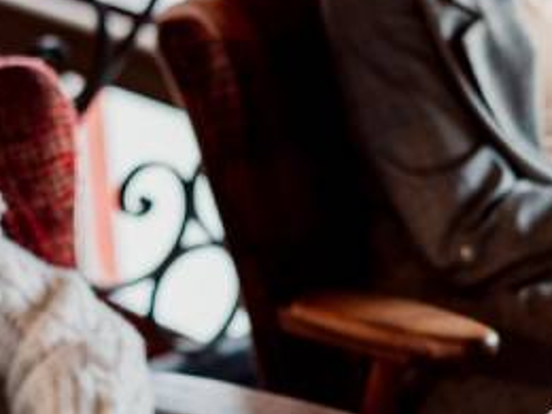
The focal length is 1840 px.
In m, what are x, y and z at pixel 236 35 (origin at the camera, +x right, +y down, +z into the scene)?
(-0.05, -0.21, 2.24)

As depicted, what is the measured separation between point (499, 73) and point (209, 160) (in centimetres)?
37

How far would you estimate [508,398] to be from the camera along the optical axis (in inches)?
84.7

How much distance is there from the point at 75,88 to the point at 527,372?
6.74ft

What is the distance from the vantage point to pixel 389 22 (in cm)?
222

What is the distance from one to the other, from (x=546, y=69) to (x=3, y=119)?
719 millimetres

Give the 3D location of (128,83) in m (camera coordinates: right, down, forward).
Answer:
(-0.28, -0.24, 3.59)

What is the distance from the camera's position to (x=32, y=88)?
2.01m

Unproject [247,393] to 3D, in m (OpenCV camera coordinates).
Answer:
(-0.03, 0.19, 1.91)

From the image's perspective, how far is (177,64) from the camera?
7.20 ft

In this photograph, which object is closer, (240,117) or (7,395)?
(7,395)

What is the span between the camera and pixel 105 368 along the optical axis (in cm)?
184

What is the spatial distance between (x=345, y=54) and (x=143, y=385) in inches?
22.0

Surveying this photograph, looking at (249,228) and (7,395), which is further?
(249,228)

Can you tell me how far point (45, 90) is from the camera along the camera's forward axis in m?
2.02

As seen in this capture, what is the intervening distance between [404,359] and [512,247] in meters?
0.23

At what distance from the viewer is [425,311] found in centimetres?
208

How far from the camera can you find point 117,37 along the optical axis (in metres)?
3.57

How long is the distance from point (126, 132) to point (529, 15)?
186 centimetres

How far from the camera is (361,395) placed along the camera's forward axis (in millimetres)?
2299
